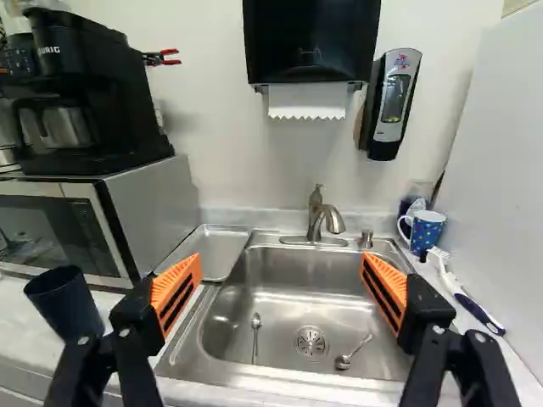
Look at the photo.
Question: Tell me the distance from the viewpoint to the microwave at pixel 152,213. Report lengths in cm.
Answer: 55

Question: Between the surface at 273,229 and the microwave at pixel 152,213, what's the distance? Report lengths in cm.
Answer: 42

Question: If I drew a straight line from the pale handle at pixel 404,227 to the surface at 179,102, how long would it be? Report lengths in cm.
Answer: 88

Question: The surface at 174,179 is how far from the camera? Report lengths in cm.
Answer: 64

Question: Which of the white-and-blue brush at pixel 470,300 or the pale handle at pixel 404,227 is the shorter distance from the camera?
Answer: white-and-blue brush

